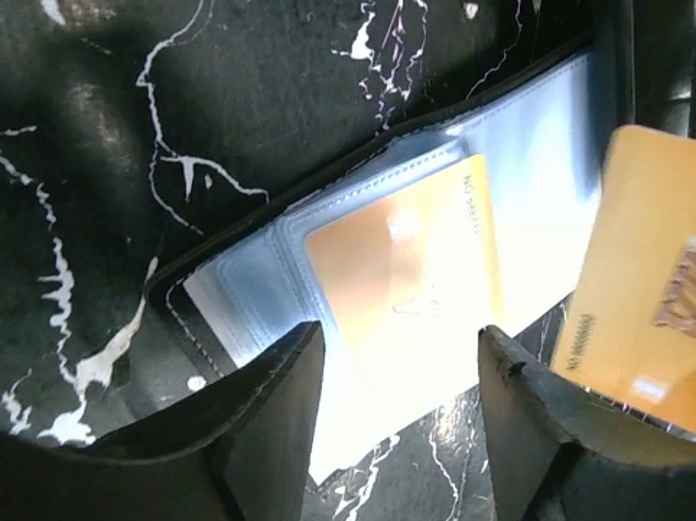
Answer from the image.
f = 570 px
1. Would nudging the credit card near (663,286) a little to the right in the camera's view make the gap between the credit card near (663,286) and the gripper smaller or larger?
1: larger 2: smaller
1
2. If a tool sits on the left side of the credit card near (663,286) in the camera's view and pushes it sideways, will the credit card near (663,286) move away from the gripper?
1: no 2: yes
2
